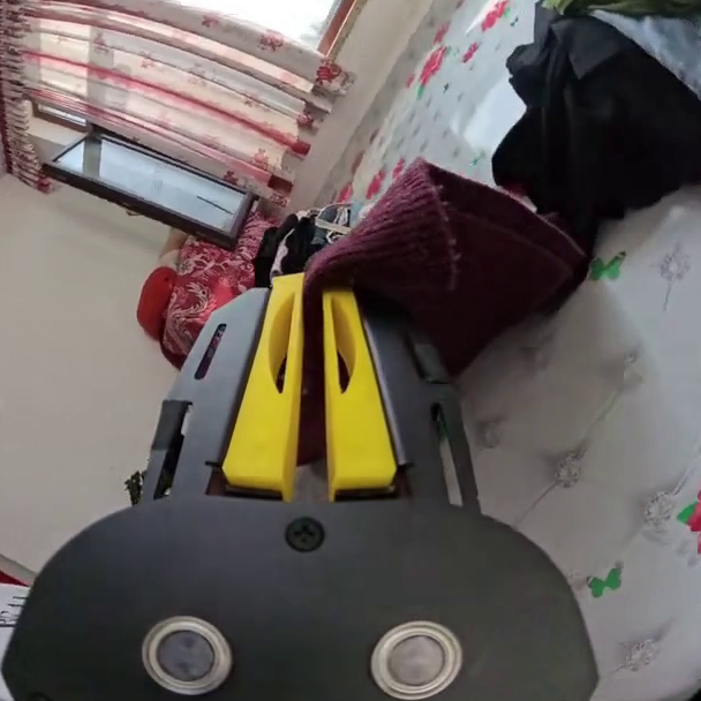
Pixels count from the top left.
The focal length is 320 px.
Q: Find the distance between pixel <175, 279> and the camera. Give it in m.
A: 1.96
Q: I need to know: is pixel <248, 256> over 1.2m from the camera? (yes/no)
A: Yes
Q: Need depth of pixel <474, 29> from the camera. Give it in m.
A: 0.85
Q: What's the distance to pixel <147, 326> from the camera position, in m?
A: 2.06
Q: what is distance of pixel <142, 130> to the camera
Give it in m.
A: 1.68
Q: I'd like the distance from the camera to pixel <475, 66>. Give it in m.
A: 0.82
